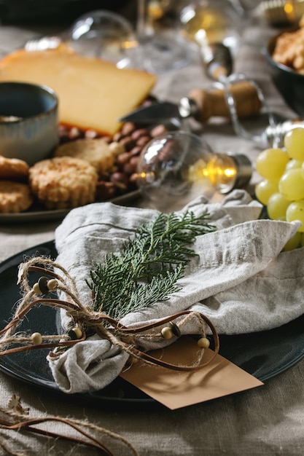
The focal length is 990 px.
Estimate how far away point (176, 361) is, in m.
0.581
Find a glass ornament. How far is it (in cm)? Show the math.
Pixel: (187, 170)
Edge pixels: (138, 172), (251, 169)
Span in pixels = √((251 − 138)² + (172 − 169)²) = 113 px
True span ≈ 8.7 cm
Depth = focal length × true span / span in pixels = 990 × 8.7 / 113 = 76.2 cm
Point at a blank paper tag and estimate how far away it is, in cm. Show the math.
Pixel: (184, 381)
Edge pixels: (120, 375), (262, 382)
Span in pixels = √((262 − 120)² + (382 − 375)²) = 142 px
True span ≈ 8.2 cm
Depth = focal length × true span / span in pixels = 990 × 8.2 / 142 = 57.2 cm
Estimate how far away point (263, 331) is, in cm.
61.1
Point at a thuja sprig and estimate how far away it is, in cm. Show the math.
Pixel: (147, 264)
Edge pixels: (95, 309), (207, 214)
Span in pixels = √((207 − 95)² + (309 − 214)²) = 147 px
True span ≈ 9.3 cm
Depth = focal length × true span / span in pixels = 990 × 9.3 / 147 = 62.6 cm
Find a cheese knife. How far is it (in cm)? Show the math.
Pixel: (200, 105)
Edge pixels: (119, 119), (256, 97)
Span in pixels = √((256 − 119)² + (119 − 97)²) = 139 px
True span ≈ 12.9 cm
Depth = focal length × true span / span in pixels = 990 × 12.9 / 139 = 91.9 cm
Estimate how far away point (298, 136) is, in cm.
67.8
